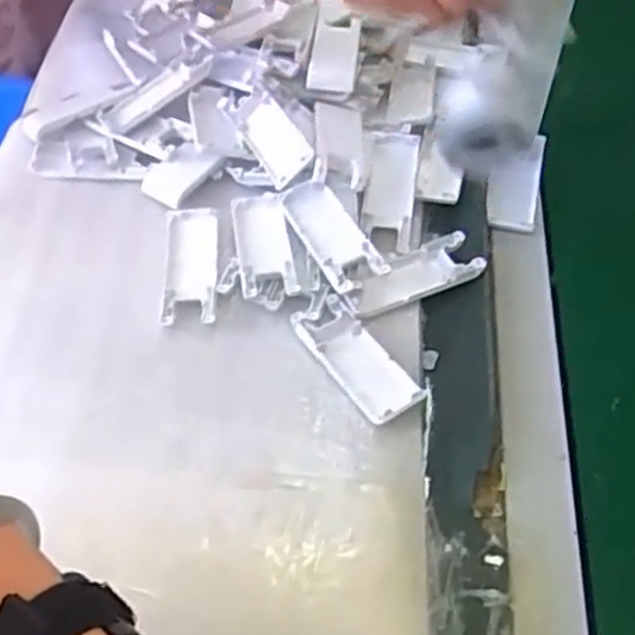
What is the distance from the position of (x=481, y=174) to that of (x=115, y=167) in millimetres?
291

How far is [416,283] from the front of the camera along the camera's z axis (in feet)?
1.97

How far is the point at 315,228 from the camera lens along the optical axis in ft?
1.97

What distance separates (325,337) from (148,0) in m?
0.43

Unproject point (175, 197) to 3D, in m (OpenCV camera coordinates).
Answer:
(-0.113, -0.095, 0.641)

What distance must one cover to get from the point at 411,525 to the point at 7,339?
31.0 centimetres

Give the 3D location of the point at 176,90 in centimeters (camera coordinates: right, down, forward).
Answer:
(-11.6, -18.6, 66.0)

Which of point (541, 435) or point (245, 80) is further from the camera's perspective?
point (245, 80)

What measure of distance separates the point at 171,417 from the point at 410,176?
0.863 feet

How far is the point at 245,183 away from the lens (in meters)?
0.64

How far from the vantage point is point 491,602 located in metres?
0.46

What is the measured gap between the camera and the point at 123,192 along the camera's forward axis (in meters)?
0.65

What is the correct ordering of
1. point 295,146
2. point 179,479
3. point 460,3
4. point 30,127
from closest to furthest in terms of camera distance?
point 179,479, point 460,3, point 295,146, point 30,127

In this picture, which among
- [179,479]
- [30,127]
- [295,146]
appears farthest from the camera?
[30,127]

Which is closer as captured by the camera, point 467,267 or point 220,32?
point 467,267

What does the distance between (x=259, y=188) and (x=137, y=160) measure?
105 mm

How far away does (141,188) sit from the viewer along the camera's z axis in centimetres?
65.0

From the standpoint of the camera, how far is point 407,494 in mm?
489

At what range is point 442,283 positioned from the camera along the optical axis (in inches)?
23.24

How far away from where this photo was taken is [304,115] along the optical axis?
66.7 centimetres

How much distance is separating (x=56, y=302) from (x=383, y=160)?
0.913 ft

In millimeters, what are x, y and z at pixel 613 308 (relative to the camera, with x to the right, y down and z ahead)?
(249, -8, 694)

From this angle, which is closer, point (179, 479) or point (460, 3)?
point (179, 479)
